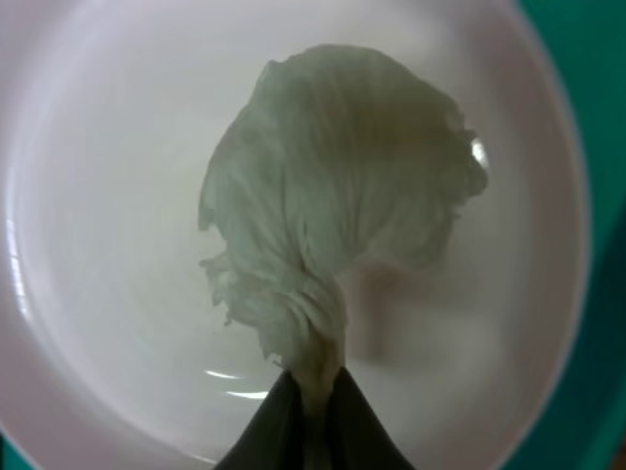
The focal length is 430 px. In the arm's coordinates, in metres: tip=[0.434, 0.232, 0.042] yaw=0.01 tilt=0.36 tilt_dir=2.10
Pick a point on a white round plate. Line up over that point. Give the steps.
White round plate: at (72, 235)
Spot straight below the gripper: (333, 341)
Offset right in the picture ~ -0.085 m
Offset up in the picture ~ 0.028 m
Picture right, in the arm's axes = (cos(yaw), sin(yaw)) = (cos(0.01), sin(0.01)) = (1.000, 0.010)
Picture up, in the arm's axes = (-sin(yaw), cos(yaw)) = (-0.010, 1.000)
Move = offset right * picture right + offset up * picture up = -0.085 * (1.000, 0.010) + 0.028 * (-0.010, 1.000) = (-0.085, 0.027) m
Goal = tip + move = (0.434, 0.232) + (-0.085, 0.027) = (0.349, 0.259) m
Length of the move = sqrt((-0.085)**2 + 0.027**2) = 0.089 m
Lined up already (within 0.02 m)? 0.089 >= 0.02, so no
